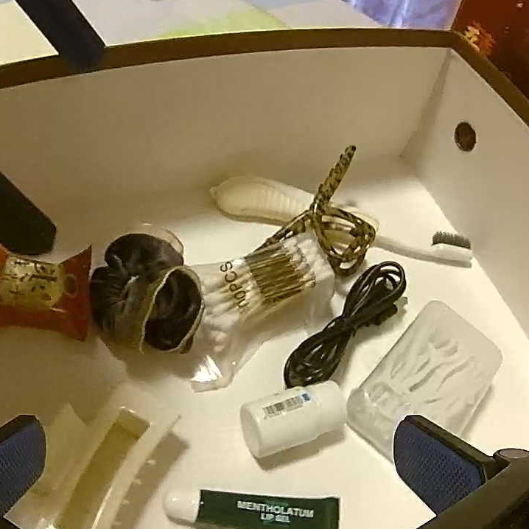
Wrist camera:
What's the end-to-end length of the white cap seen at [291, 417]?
0.051 meters.
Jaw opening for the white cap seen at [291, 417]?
0.025 meters.
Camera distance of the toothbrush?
0.335 meters.
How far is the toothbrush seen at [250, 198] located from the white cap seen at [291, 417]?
0.146 meters.
